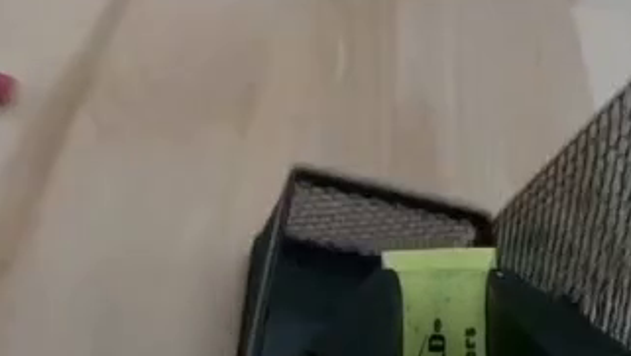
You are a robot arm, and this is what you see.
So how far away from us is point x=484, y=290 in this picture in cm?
9.5
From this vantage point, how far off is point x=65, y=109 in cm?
17.6
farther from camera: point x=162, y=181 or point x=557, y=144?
point x=557, y=144
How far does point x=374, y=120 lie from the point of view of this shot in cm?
21.1
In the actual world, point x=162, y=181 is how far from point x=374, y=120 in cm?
7.4
